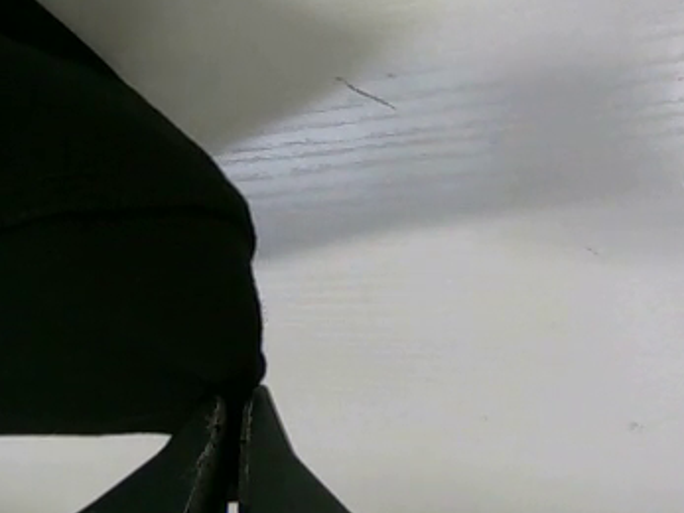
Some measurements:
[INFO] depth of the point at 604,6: 0.186 metres
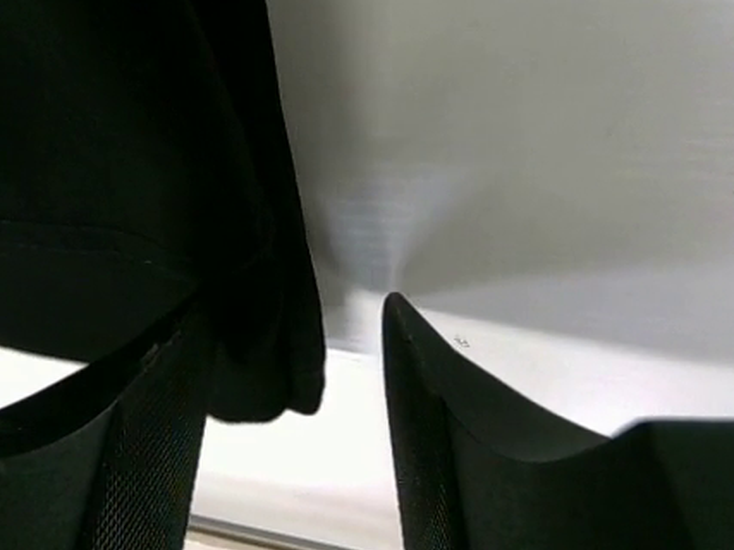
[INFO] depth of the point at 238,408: 0.178 metres
